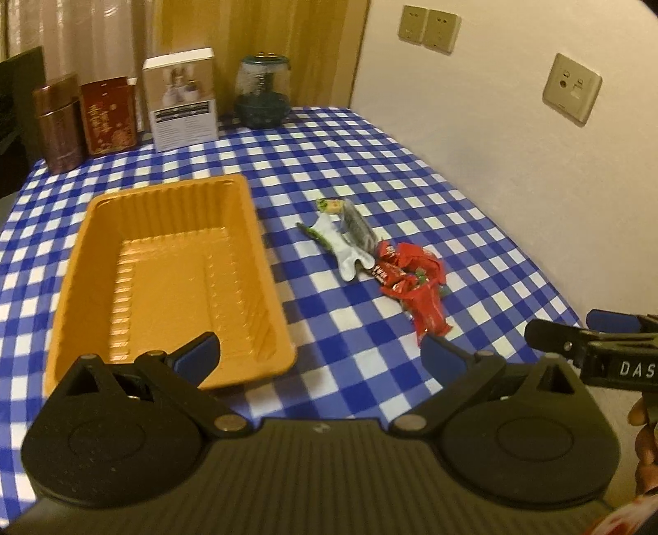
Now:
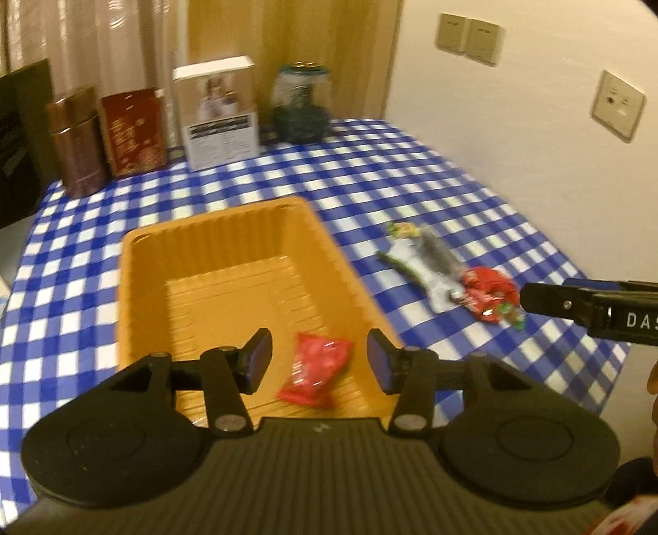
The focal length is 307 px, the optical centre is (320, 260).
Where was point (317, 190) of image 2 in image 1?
[263, 170]
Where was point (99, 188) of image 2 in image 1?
[76, 165]
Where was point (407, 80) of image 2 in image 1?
[372, 71]
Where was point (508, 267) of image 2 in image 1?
[440, 248]
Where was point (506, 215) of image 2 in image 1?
[452, 199]
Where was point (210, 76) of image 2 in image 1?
[174, 66]
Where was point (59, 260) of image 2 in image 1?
[34, 225]
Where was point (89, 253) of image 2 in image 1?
[59, 220]
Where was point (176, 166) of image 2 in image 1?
[145, 147]
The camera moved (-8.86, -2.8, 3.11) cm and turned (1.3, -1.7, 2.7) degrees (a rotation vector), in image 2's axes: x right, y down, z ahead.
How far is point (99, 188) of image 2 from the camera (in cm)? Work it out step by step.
Match in image 1: (76, 165)
Lens distortion: too large to triangulate
Estimated depth ≈ 45.1 cm
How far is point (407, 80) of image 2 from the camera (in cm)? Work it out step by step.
Match in image 1: (372, 71)
Lens distortion: too large to triangulate
Estimated depth ≈ 66.0 cm
